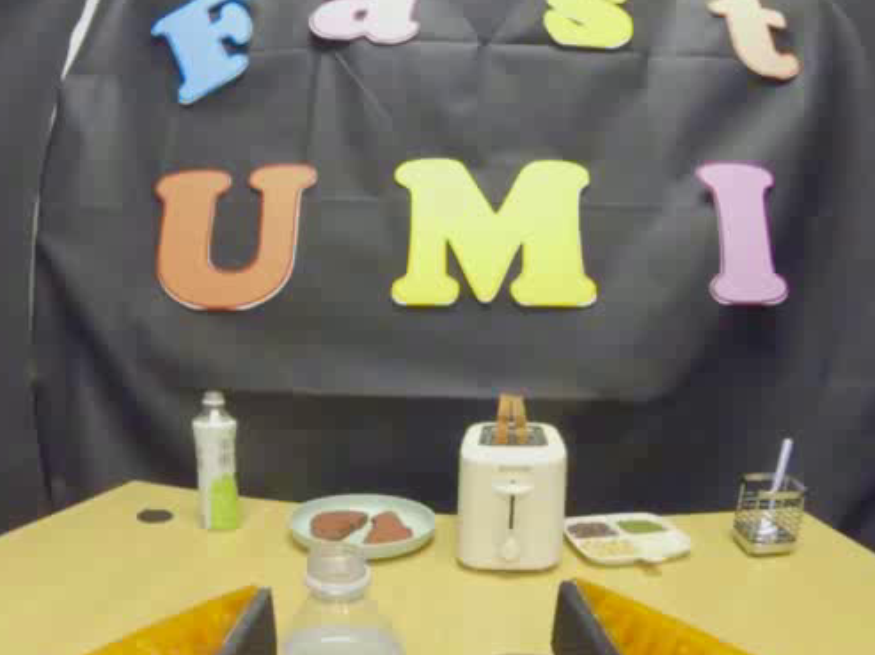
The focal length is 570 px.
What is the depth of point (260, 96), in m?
1.003
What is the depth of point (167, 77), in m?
1.015
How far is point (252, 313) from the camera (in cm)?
98.6
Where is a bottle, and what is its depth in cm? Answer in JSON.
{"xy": [339, 643], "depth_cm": 22.4}
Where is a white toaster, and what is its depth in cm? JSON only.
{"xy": [513, 474], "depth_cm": 63.7}
